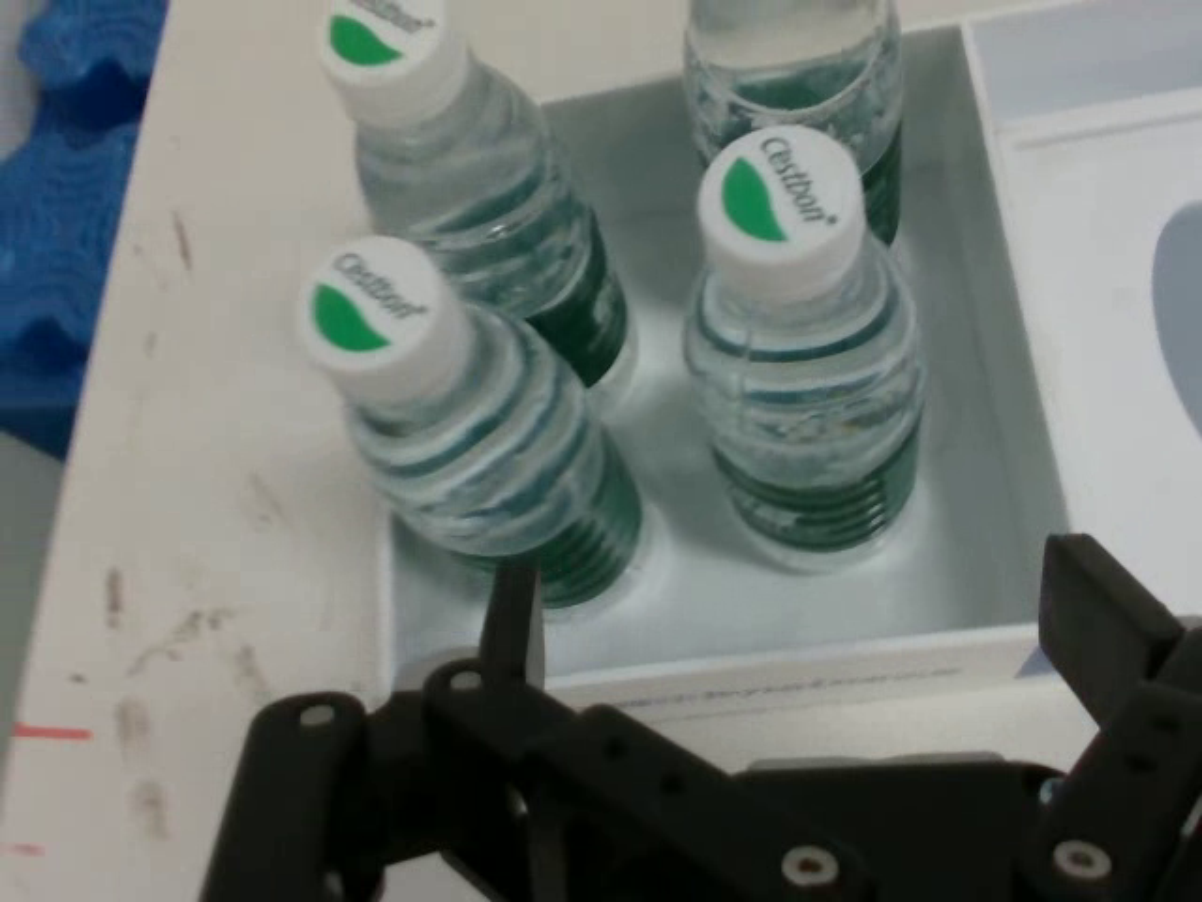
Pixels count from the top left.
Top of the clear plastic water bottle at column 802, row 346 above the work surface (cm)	19.3
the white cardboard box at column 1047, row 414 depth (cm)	32.0
